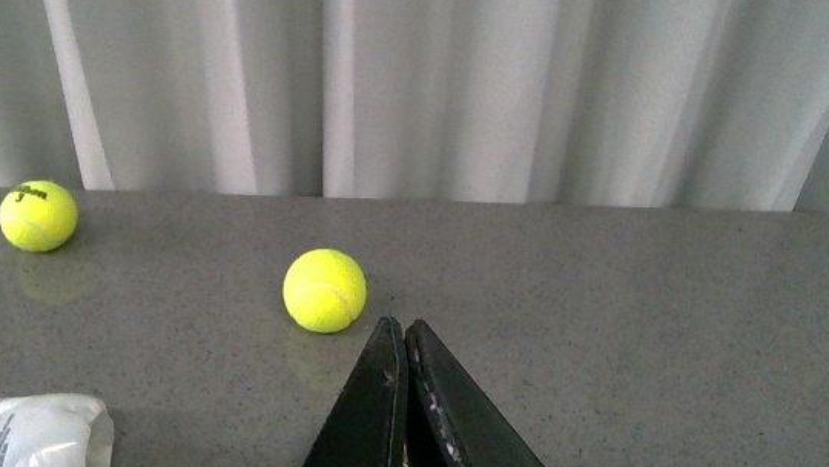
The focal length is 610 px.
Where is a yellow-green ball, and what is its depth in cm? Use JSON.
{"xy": [39, 214], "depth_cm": 57.4}
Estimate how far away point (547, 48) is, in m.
0.605
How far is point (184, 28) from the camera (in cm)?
63.8
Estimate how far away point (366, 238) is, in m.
0.638
